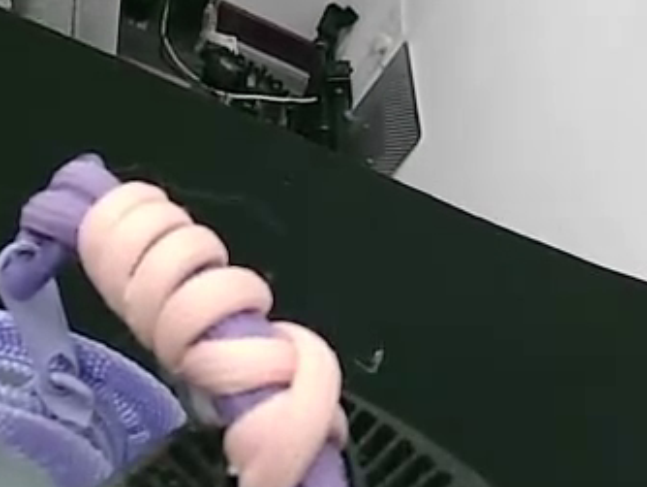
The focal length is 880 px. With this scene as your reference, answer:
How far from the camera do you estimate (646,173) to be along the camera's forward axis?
916 mm

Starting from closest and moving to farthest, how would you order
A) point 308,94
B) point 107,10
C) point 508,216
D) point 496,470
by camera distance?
point 496,470 → point 107,10 → point 508,216 → point 308,94

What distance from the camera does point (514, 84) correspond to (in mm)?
1214

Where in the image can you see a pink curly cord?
[210,317]

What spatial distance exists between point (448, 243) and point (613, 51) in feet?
1.78

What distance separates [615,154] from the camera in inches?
38.16

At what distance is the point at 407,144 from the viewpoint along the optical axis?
4.777ft

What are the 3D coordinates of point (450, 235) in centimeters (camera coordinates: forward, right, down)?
(61.1, 8.9, -0.5)

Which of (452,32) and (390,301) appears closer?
(390,301)

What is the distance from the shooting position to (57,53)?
1.761 ft

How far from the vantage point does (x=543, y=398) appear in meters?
0.56

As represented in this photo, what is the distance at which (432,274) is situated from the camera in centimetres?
57.7

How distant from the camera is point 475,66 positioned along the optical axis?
133.9cm

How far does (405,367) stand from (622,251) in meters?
0.49

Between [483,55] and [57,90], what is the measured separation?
36.21 inches

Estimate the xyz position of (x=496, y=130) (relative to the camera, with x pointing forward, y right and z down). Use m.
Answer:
(1.223, 0.243, -0.157)

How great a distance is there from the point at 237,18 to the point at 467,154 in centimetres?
83.0

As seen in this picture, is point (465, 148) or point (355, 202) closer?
point (355, 202)
